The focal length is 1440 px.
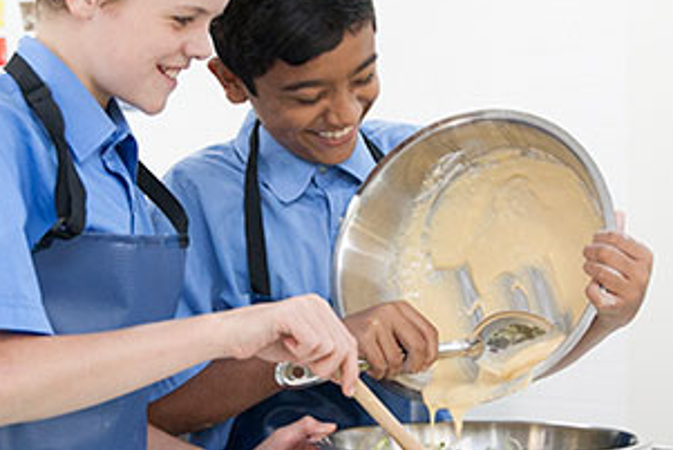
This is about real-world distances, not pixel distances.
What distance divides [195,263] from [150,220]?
239 millimetres

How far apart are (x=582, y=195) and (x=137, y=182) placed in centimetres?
58

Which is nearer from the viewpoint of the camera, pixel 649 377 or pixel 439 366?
pixel 439 366

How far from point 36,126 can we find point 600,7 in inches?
119

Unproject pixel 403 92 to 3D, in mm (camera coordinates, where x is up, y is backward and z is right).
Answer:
(436, -4799, 221)

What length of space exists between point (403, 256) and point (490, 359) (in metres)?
0.19

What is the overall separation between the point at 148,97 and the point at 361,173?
1.97 feet

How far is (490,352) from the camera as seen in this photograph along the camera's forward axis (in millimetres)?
1935

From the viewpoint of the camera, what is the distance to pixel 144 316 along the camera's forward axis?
1.63m

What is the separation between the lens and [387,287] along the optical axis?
1984 millimetres

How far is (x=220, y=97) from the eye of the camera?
4403 mm

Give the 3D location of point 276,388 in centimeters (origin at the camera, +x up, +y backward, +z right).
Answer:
(-22, -193, -8)

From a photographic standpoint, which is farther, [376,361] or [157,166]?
[157,166]

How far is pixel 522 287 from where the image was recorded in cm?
197

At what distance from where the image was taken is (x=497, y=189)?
1984mm

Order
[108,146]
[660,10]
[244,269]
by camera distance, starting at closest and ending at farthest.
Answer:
1. [108,146]
2. [244,269]
3. [660,10]

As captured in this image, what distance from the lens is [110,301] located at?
1.59 m

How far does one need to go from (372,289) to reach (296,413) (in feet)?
0.66

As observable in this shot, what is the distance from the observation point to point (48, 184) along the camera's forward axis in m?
1.55

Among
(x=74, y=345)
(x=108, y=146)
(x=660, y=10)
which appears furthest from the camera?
(x=660, y=10)

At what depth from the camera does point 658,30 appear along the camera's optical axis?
164 inches

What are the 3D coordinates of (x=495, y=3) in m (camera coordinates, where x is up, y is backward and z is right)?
(0.69, -4.56, 0.50)
